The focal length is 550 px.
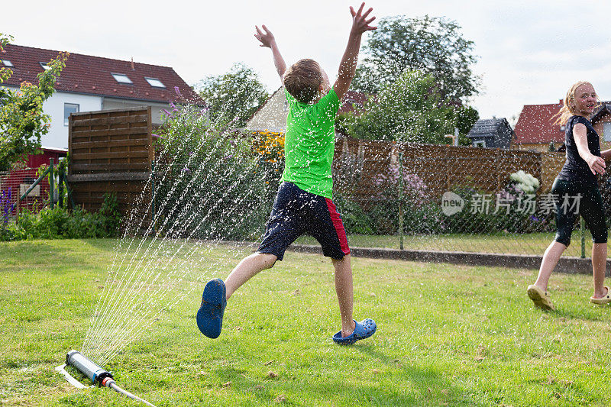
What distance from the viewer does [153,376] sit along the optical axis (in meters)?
2.71

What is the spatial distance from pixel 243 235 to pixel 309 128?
6.27 m

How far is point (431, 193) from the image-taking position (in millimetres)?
10469

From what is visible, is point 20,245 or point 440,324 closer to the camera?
point 440,324

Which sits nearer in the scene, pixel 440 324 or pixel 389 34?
pixel 440 324

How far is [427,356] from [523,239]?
25.8 ft

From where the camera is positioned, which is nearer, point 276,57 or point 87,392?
point 87,392

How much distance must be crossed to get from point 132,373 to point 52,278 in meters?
3.09

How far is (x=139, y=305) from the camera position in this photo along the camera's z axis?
435 cm

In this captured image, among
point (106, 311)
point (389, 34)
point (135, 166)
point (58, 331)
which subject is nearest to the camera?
point (58, 331)

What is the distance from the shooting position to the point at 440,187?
10602 millimetres

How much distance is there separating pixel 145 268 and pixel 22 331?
2.84 meters

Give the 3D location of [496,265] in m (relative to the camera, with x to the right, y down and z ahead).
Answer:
(2.49, 0.81, 7.15)

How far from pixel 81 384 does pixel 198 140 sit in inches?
312

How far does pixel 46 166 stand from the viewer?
11.0 m

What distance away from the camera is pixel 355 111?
19359 millimetres

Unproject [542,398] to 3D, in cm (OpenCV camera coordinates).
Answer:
(107, 88, 246)

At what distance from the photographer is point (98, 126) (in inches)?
418

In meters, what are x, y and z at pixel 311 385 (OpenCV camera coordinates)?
(0.03, 0.88, 2.65)

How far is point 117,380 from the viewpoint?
8.70 ft

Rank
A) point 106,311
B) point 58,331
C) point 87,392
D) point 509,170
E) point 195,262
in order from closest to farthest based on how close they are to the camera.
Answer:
point 87,392 < point 58,331 < point 106,311 < point 195,262 < point 509,170

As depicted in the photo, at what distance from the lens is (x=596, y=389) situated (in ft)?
8.41

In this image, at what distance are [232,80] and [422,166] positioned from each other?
68.3 ft
